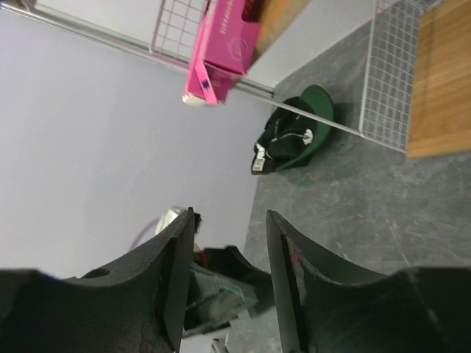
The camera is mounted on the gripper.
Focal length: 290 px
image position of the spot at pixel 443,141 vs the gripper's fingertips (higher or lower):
higher
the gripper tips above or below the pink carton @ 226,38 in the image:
below
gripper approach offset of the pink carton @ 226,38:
0.101 m
